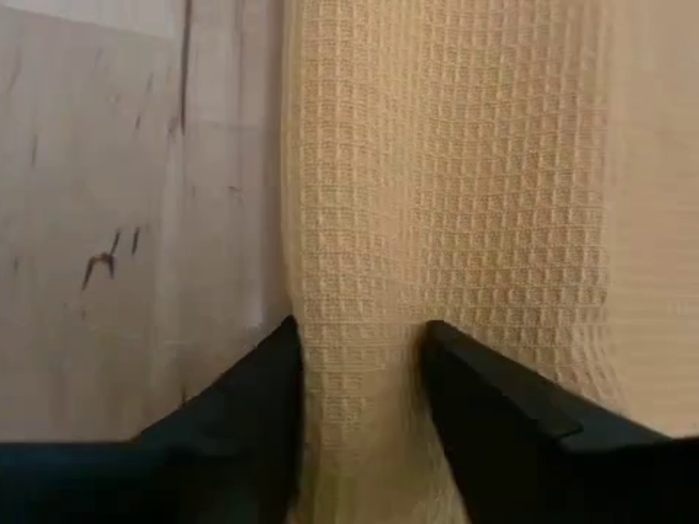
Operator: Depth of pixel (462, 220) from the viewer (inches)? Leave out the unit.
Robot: 4.6
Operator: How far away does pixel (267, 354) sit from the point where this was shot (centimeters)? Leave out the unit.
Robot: 8.4
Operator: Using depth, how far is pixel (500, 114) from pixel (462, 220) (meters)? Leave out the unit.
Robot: 0.029
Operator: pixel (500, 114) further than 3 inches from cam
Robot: Yes
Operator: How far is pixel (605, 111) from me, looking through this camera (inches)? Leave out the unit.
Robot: 5.0
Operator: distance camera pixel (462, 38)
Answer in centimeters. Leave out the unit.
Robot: 11.9
